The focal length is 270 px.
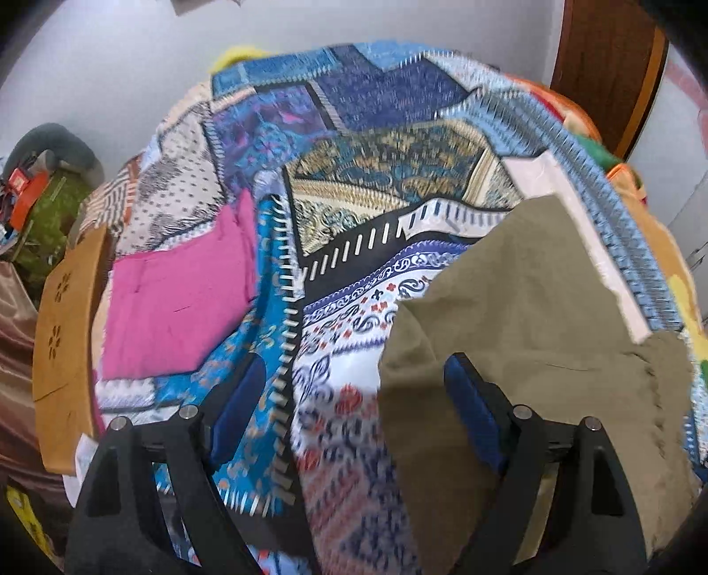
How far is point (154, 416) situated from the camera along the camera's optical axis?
19.3 cm

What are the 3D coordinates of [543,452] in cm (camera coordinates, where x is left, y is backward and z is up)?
(-5.1, -5.0, -4.5)

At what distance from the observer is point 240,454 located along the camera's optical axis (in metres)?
0.14

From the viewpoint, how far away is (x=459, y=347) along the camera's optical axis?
0.12 metres

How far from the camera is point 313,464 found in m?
0.11

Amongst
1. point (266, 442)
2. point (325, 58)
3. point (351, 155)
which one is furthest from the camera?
point (325, 58)

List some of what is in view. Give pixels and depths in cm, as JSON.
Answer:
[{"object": "pink cloth", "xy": [177, 301], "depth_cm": 24.6}, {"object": "pants", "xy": [522, 310], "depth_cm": 12.1}]

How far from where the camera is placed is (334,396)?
12.7cm

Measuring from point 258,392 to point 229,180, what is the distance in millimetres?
326

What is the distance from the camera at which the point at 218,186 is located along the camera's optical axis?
349 mm

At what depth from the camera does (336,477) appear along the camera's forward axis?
10.7cm

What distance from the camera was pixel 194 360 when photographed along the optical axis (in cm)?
21.4

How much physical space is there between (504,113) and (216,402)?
412 mm

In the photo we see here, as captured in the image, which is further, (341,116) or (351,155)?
(341,116)

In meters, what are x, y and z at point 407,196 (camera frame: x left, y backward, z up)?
(-0.036, -0.182, 0.063)

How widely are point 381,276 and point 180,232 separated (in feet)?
0.99

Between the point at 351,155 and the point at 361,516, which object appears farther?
the point at 351,155

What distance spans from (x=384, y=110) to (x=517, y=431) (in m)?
0.41
